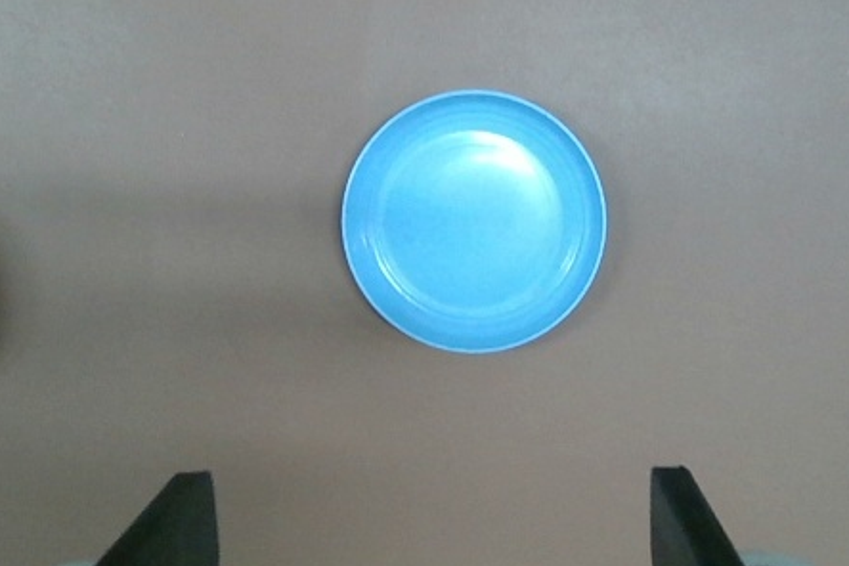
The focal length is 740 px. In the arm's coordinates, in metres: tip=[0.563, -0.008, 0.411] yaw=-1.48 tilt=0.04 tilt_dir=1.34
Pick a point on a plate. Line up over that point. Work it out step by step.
Plate: at (475, 201)
Going straight down, the gripper lands at: (482, 236)
Gap right in the image ≈ -0.006 m
Gap up in the image ≈ 0.027 m
Image right, in the arm's axes = (cos(yaw), sin(yaw)) = (cos(-1.48), sin(-1.48)) = (0.091, -0.996)
Image up, in the arm's axes = (-sin(yaw), cos(yaw)) = (0.996, 0.091)
Move = gap right × image right + gap up × image up = -0.006 × (0.091, -0.996) + 0.027 × (0.996, 0.091) = (0.026, 0.008) m
Goal = tip + move = (0.563, -0.008) + (0.026, 0.008) = (0.589, 0.000) m
Distance to move = √(0.026² + 0.008²) = 0.027 m
Lined up to begin with (within 0.02 m)? 0.027 ≥ 0.02, so no
